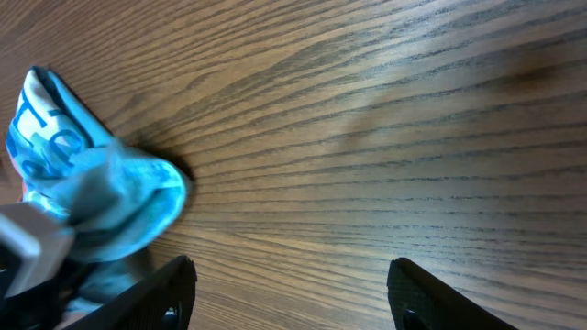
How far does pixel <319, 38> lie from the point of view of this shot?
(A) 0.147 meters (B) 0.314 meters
A
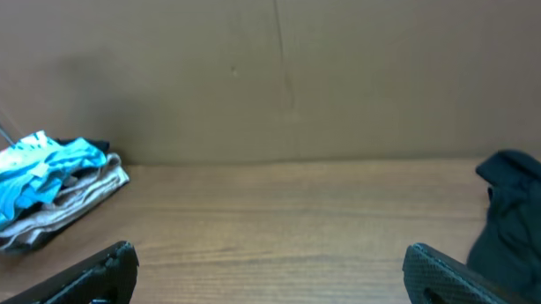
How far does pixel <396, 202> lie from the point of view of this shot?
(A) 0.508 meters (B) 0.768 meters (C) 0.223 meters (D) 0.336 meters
A
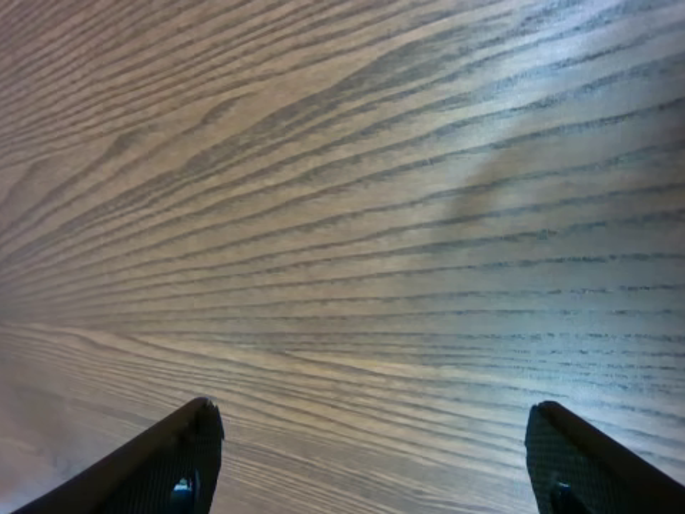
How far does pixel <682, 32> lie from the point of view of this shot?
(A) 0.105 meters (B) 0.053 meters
A
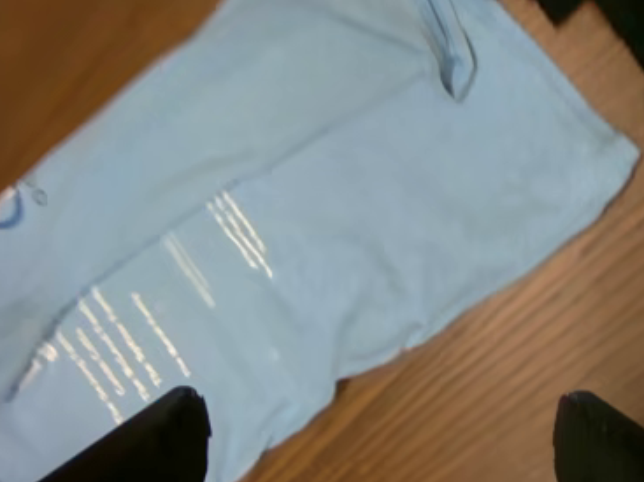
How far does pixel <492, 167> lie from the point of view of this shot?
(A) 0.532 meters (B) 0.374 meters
B
